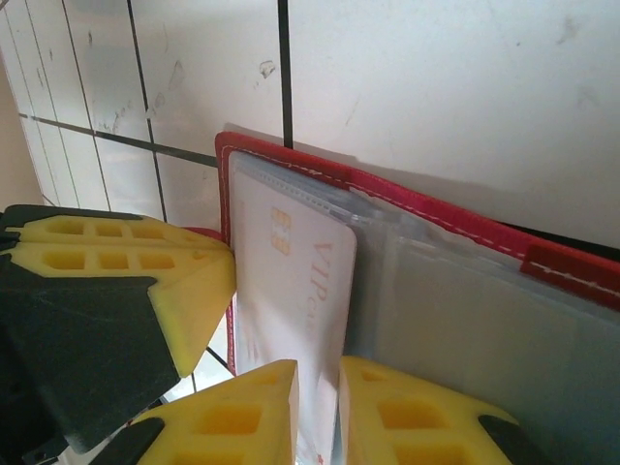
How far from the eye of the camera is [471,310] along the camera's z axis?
2.72 inches

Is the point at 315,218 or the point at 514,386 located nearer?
the point at 514,386

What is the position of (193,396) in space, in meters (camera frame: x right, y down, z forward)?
(-0.022, 0.030, 0.071)

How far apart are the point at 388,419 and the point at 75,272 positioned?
83 mm

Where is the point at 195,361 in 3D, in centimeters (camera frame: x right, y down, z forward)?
(-3.6, 3.9, 11.8)

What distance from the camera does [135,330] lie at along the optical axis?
10.2 cm

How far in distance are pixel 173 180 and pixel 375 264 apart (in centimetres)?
12.0

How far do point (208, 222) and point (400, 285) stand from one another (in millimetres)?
99

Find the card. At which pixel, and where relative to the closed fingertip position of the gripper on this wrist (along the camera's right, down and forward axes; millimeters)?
(291, 291), offset (-7, -19, 12)

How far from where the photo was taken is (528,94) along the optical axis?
0.197ft

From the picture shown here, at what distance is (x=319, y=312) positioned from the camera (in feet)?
0.314

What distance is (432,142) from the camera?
2.93 inches

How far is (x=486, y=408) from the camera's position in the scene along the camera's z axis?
65mm

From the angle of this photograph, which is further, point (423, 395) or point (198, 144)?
point (198, 144)

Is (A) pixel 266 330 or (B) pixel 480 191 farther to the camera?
(A) pixel 266 330

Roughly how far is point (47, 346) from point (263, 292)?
0.057 metres

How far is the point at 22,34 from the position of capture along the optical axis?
32.2 centimetres

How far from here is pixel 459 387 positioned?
2.94 inches
